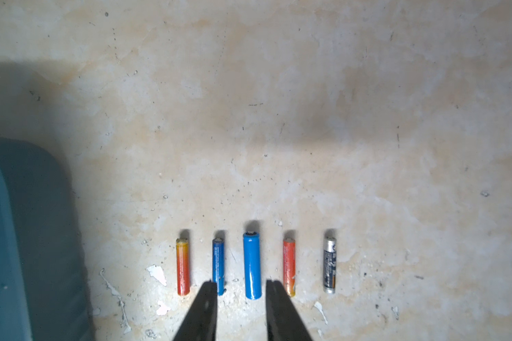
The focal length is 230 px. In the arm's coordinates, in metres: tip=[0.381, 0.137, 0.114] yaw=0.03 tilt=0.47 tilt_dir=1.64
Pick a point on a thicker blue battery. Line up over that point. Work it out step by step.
Thicker blue battery: at (250, 237)
Going straight down, the gripper lands at: (234, 228)
Gap right in the image ≈ 0.013 m
Gap up in the image ≈ -0.003 m
Image right, in the arm's axes = (cos(yaw), sin(yaw)) = (cos(0.03), sin(0.03)) = (1.000, 0.030)
Image up, in the arm's axes = (-sin(yaw), cos(yaw)) = (-0.030, 1.000)
Move = gap right × image right + gap up × image up = 0.013 × (1.000, 0.030) + (-0.003) × (-0.030, 1.000) = (0.013, -0.003) m
Target = tip + move = (0.381, 0.137) + (0.013, -0.003) = (0.394, 0.134) m
Length of the move = √(0.013² + (-0.003)²) = 0.013 m
Lined up before the move (within 0.02 m)? 0.013 < 0.02, so yes
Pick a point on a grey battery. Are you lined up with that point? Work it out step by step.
Grey battery: at (330, 238)
Going straight down, the gripper lands at: (234, 228)
Gap right in the image ≈ 0.080 m
Gap up in the image ≈ -0.005 m
Image right, in the arm's axes = (cos(yaw), sin(yaw)) = (cos(0.03), sin(0.03)) = (1.000, 0.030)
Image up, in the arm's axes = (-sin(yaw), cos(yaw)) = (-0.030, 1.000)
Move = gap right × image right + gap up × image up = 0.080 × (1.000, 0.030) + (-0.005) × (-0.030, 1.000) = (0.080, -0.003) m
Target = tip + move = (0.381, 0.137) + (0.080, -0.003) = (0.461, 0.134) m
Length of the move = √(0.080² + (-0.003)²) = 0.080 m
Lined up (within 0.02 m)? 0.080 ≥ 0.02, so no
